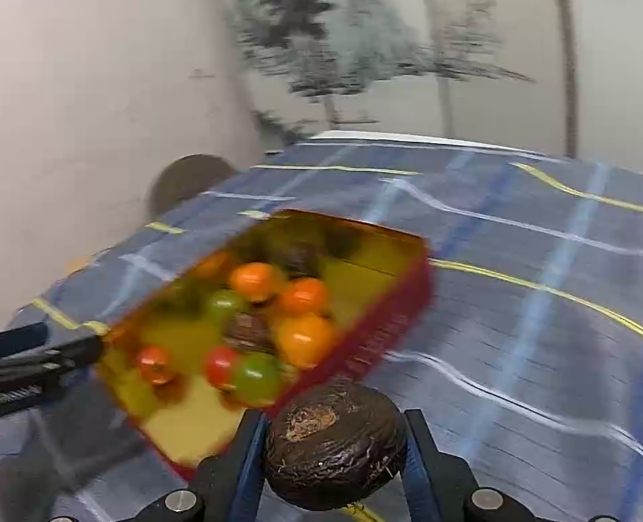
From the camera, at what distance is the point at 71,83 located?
1.307 m

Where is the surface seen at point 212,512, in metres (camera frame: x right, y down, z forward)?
(-0.022, 0.049, 0.069)

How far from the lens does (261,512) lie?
193 mm

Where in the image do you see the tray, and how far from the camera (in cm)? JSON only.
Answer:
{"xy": [375, 343], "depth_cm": 26.5}

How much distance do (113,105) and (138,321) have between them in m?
1.519

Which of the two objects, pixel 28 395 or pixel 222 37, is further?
pixel 222 37

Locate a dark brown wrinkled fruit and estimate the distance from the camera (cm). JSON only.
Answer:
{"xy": [335, 448], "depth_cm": 9.2}

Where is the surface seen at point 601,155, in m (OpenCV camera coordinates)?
(0.594, -0.248, 0.728)

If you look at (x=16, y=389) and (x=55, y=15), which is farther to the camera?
(x=55, y=15)

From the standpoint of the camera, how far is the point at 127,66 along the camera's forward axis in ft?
4.766

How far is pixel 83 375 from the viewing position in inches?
12.84

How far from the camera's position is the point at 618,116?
65.4cm

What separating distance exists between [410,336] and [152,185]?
1661mm

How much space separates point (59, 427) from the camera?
282 mm

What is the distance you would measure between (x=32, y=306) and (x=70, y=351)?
0.368m

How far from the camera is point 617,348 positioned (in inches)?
9.01

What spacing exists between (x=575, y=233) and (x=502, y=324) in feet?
0.525

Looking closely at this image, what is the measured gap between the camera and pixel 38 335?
27.0cm

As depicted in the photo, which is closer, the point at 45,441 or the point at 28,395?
the point at 28,395
